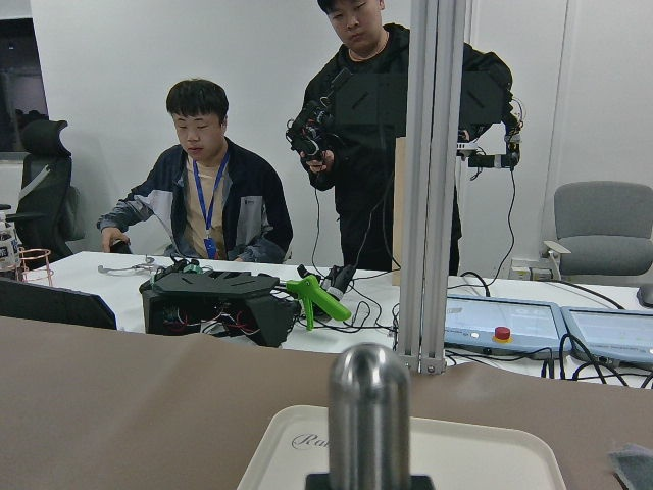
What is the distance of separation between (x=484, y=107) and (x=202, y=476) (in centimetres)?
99.1

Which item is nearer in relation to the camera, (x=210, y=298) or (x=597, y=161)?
(x=210, y=298)

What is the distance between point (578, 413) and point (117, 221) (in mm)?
1520

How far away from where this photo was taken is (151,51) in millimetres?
2648

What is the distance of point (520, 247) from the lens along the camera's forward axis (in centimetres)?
254.8

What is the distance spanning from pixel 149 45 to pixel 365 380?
295.2cm

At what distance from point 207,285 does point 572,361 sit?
72.0 centimetres

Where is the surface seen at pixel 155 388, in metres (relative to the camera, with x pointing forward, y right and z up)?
(0.636, -0.232, -0.195)

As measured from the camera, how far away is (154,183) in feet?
5.504

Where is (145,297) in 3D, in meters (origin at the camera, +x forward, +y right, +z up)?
(0.943, -0.364, -0.108)

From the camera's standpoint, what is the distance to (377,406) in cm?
10.8

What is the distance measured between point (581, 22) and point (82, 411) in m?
2.545

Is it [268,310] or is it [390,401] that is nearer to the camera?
[390,401]

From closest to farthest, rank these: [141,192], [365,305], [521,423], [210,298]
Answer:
[521,423] → [210,298] → [365,305] → [141,192]

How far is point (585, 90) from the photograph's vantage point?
229.0cm

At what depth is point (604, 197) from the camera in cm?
217.6

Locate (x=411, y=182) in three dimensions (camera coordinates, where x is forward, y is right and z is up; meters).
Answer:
(0.592, 0.105, 0.077)

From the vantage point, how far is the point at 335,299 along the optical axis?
106.4 centimetres

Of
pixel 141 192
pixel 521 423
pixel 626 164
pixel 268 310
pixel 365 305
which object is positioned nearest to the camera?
pixel 521 423

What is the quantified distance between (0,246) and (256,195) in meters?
0.773

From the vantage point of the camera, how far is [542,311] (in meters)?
1.034

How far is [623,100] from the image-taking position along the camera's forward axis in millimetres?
2267

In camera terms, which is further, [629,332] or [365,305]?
[365,305]
